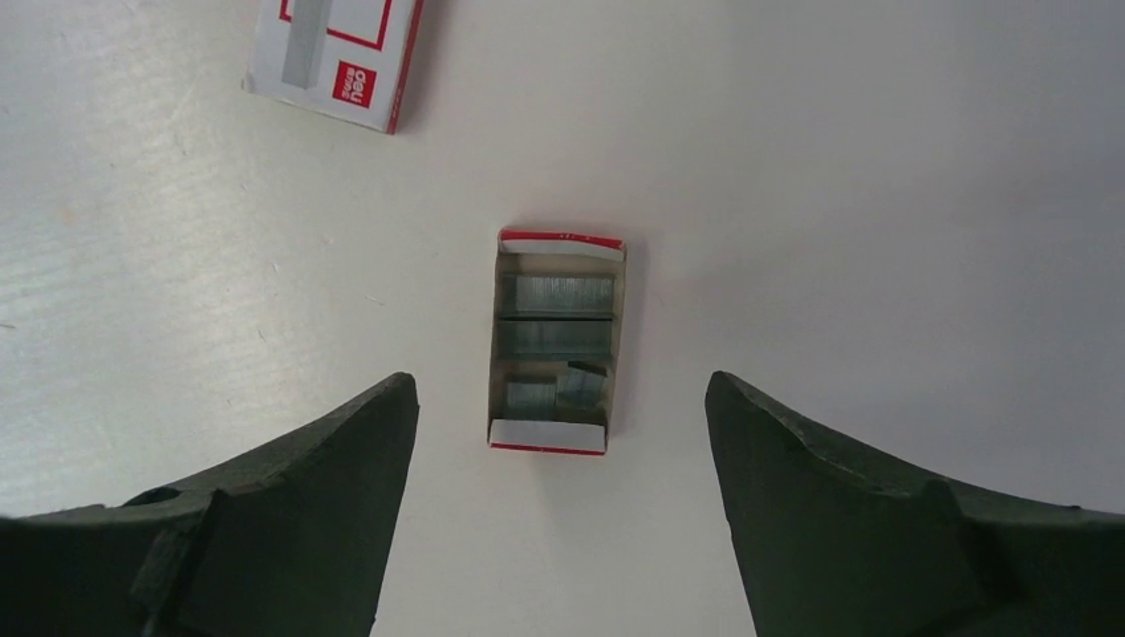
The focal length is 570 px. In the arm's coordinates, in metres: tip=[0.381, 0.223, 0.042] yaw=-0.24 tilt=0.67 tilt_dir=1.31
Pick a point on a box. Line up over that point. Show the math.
Box: at (333, 45)
Spot straight below the gripper: (559, 355)
Gap right in the picture ≈ -0.059 m
Gap up in the picture ≈ 0.087 m
Picture right, in the arm's axes = (cos(yaw), sin(yaw)) = (cos(-0.24), sin(-0.24)) = (0.971, -0.238)
Picture up, in the arm's axes = (-sin(yaw), cos(yaw)) = (0.238, 0.971)
Move = gap right × picture right + gap up × picture up = -0.059 × (0.971, -0.238) + 0.087 × (0.238, 0.971) = (-0.037, 0.099) m
Goal = tip + move = (0.381, 0.223) + (-0.037, 0.099) = (0.344, 0.322) m
Distance to move = √((-0.037)² + 0.099²) = 0.106 m
Lined up to begin with (within 0.02 m)? 0.106 ≥ 0.02, so no
